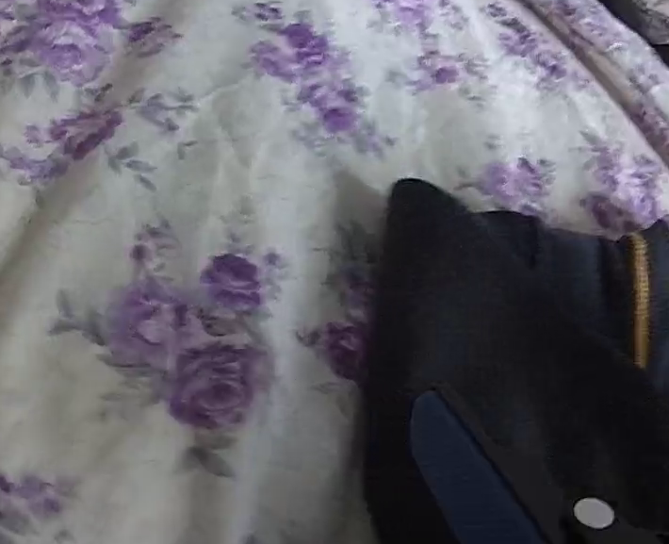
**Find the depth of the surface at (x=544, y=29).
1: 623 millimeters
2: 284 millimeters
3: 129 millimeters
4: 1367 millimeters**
2

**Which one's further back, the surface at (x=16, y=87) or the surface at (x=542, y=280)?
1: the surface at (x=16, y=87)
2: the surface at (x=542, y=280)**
2

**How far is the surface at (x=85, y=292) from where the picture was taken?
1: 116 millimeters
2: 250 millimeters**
1

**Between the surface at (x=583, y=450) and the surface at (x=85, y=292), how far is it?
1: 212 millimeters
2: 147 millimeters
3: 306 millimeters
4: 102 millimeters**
2

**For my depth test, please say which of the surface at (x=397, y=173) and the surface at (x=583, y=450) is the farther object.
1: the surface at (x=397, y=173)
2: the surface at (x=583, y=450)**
1

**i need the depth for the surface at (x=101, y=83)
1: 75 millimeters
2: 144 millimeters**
2

